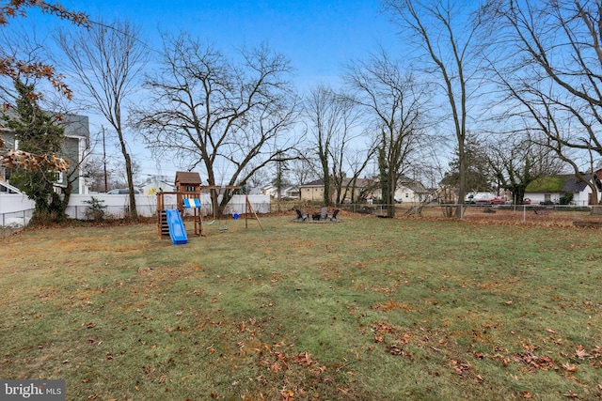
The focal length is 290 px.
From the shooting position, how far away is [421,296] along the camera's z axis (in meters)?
4.86

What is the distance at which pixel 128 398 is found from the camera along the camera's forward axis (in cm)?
250

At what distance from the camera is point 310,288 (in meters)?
5.31

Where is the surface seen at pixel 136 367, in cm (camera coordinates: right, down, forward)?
(-165, 168, 294)

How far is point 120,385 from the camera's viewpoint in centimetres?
267

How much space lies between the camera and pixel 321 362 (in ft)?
9.84

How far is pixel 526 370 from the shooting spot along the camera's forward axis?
2.83 metres

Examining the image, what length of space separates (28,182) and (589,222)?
27442mm

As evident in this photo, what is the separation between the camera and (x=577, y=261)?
7000mm

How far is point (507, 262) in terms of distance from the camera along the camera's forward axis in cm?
709

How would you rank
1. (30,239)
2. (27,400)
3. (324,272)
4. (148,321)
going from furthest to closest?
(30,239) > (324,272) > (148,321) > (27,400)

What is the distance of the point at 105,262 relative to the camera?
7496 mm

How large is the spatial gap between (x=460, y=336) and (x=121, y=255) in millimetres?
8544

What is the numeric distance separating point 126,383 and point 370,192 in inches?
1259

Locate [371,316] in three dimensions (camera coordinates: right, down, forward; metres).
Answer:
(0.98, 1.63, 4.08)

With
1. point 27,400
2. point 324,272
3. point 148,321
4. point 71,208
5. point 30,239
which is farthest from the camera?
point 71,208

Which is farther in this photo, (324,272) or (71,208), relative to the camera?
(71,208)

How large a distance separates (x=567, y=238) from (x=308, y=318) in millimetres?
11329

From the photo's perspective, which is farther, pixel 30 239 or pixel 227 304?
pixel 30 239

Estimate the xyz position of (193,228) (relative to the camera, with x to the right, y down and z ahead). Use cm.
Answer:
(-571, 150, 1552)

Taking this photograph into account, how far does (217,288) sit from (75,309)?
211 centimetres

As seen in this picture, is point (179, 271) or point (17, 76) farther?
point (179, 271)

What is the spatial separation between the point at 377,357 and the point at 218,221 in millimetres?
16740
